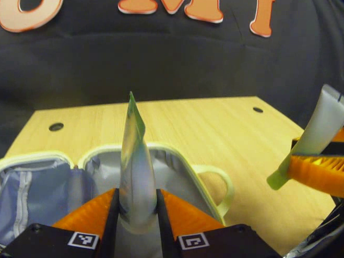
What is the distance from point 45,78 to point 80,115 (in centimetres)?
21.7

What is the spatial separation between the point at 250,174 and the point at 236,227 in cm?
39.9

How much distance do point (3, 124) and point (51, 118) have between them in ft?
0.884

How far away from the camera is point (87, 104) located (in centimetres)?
59.5

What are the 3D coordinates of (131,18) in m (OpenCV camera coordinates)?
(-0.107, -0.390, 0.399)

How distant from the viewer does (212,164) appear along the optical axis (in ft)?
1.465

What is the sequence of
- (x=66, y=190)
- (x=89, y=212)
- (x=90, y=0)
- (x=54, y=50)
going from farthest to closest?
(x=54, y=50) → (x=90, y=0) → (x=66, y=190) → (x=89, y=212)

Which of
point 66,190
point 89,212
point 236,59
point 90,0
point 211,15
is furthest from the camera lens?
point 236,59

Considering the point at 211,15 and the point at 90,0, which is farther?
the point at 211,15

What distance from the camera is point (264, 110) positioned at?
792mm

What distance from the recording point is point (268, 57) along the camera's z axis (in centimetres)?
68.9

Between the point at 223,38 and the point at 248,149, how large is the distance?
1.567 feet

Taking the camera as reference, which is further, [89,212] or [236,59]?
[236,59]

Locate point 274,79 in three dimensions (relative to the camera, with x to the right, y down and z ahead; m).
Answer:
(0.612, -0.301, 0.802)

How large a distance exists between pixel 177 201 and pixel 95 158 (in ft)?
0.883

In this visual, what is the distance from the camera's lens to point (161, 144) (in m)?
0.385

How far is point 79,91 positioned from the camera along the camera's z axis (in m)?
0.539

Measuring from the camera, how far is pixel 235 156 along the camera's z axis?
1.581ft

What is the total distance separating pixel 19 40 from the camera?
29.0cm

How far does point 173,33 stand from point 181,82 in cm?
23.0

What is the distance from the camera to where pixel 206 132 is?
1.877 feet

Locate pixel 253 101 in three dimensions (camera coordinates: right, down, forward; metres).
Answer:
(0.482, -0.164, 0.877)

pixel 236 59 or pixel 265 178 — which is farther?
pixel 236 59
